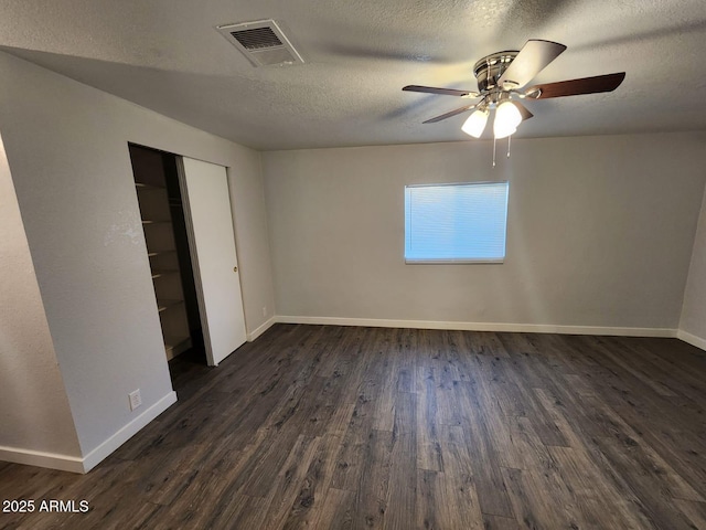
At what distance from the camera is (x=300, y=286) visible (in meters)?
4.07

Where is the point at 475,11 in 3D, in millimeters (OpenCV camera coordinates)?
(503, -1036, 1184)

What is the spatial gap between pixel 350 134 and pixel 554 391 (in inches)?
119

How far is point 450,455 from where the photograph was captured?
184 cm

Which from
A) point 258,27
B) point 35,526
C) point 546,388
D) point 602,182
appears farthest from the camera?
point 602,182

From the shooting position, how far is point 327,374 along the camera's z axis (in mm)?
2809

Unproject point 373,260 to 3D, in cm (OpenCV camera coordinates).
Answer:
(27, -7, 383)

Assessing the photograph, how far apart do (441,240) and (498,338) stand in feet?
4.49

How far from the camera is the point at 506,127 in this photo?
5.23ft

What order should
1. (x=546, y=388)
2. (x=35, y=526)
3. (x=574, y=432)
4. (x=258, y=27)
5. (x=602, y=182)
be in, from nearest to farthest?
(x=258, y=27) < (x=35, y=526) < (x=574, y=432) < (x=546, y=388) < (x=602, y=182)

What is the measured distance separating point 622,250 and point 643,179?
0.78m

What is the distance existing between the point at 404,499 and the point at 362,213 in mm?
2905

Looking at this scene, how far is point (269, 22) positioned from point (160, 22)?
17.9 inches

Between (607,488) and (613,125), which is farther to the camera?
(613,125)

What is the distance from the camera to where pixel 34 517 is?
1516 millimetres

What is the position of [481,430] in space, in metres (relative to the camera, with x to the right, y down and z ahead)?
(0.91, 1.17, 2.05)

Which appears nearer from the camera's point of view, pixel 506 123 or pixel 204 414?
pixel 506 123

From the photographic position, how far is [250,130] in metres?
2.79

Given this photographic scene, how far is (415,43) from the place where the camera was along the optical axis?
4.61ft

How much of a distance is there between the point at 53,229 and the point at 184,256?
74.6 inches

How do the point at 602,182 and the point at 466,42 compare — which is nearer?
the point at 466,42

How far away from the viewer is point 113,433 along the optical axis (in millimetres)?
1936

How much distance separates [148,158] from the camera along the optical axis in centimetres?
320
